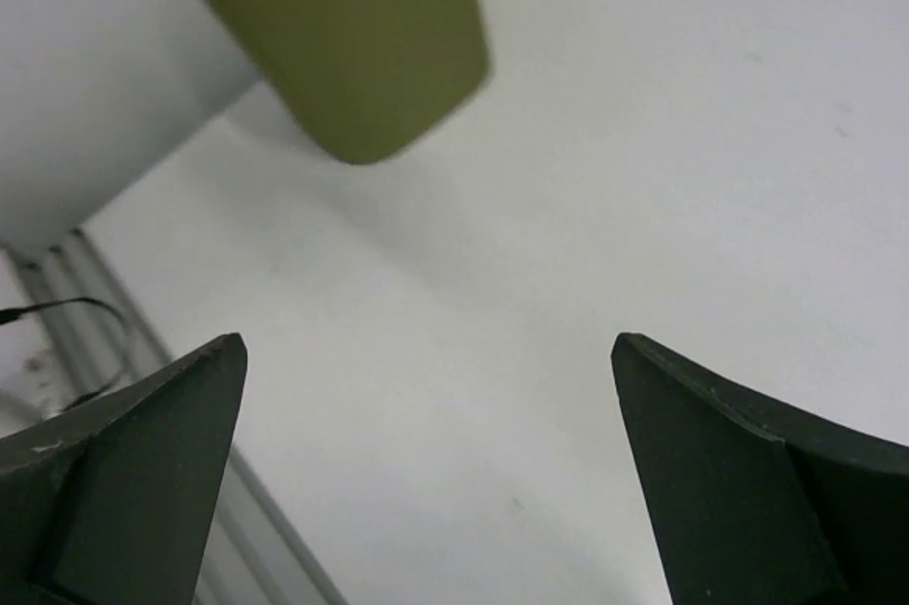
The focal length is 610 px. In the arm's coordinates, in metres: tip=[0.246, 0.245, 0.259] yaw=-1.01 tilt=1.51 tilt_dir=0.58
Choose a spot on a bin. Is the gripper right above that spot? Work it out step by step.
Bin: at (382, 45)
Spot straight below the gripper: (568, 569)
Offset right in the image ≈ -0.085 m
Offset up in the image ≈ 0.374 m
Image right, in the arm's axes = (cos(yaw), sin(yaw)) = (cos(-1.01), sin(-1.01)) = (0.532, -0.847)
Image up, in the arm's axes = (-sin(yaw), cos(yaw)) = (0.847, 0.532)
Move = offset right × image right + offset up × image up = -0.085 × (0.532, -0.847) + 0.374 × (0.847, 0.532) = (0.272, 0.271) m
New position = tip + move = (0.246, 0.245) + (0.272, 0.271) = (0.518, 0.516) m
Length of the move = √(0.272² + 0.271²) = 0.384 m
Lined up (within 0.02 m)? 0.384 ≥ 0.02, so no
